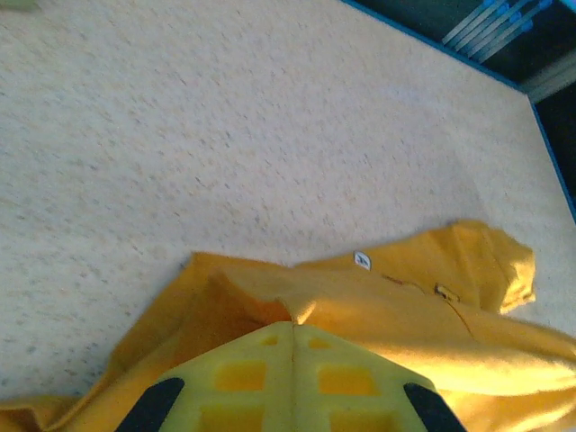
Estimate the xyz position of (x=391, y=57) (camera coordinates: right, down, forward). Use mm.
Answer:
(153, -233, 513)

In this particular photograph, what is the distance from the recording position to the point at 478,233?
39.9 cm

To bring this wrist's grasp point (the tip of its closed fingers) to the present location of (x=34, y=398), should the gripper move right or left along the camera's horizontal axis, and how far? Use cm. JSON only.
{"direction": "left", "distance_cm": 14.4}

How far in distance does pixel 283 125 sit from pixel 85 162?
0.187 m

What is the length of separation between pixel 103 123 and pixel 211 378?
26.0cm

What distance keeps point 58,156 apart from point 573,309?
2.257 ft

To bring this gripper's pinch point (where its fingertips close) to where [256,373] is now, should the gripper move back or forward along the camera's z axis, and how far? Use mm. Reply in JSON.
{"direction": "back", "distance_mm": 23}

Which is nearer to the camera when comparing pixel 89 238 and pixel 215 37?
pixel 89 238

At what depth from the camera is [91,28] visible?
29.0 centimetres

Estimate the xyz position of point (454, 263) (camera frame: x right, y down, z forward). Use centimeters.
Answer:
(18.0, 5.2, 37.7)

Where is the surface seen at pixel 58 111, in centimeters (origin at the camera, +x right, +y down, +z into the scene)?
(-16.9, -7.7, 25.4)

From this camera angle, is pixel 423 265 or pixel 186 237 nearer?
pixel 186 237

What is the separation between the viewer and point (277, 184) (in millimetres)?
331

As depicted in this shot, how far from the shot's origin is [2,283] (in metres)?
0.206

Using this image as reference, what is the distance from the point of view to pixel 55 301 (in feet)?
0.707

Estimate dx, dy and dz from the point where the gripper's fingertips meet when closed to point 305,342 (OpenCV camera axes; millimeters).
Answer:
(3, -6, -15)

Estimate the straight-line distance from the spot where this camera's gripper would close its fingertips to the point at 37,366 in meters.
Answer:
0.190

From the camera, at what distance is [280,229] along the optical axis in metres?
0.316

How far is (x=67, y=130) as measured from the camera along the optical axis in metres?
0.253

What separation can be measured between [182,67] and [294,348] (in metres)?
0.313

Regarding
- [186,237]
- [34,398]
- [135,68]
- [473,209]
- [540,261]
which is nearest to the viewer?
[34,398]

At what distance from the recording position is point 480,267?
0.382 meters

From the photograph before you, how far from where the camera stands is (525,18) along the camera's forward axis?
1.955 ft

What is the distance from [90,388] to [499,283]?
392 millimetres

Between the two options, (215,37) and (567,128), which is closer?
(215,37)

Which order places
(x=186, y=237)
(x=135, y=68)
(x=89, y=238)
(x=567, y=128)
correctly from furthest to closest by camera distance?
(x=567, y=128), (x=135, y=68), (x=186, y=237), (x=89, y=238)

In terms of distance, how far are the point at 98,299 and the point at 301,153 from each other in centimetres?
22.4
